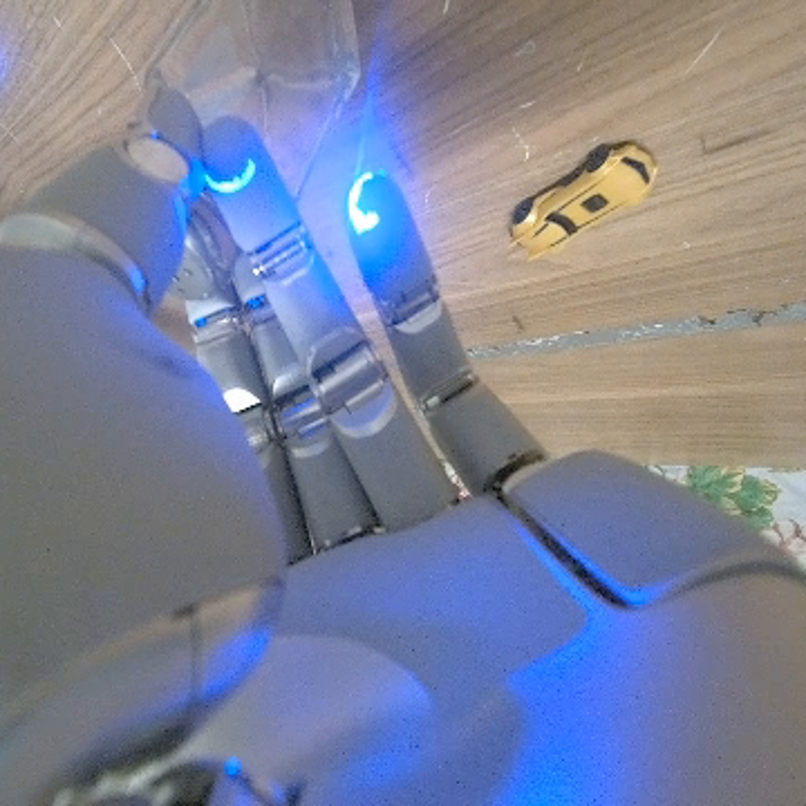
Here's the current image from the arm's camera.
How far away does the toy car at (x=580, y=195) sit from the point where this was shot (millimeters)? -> 241 mm
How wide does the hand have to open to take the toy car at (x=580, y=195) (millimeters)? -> 27 mm
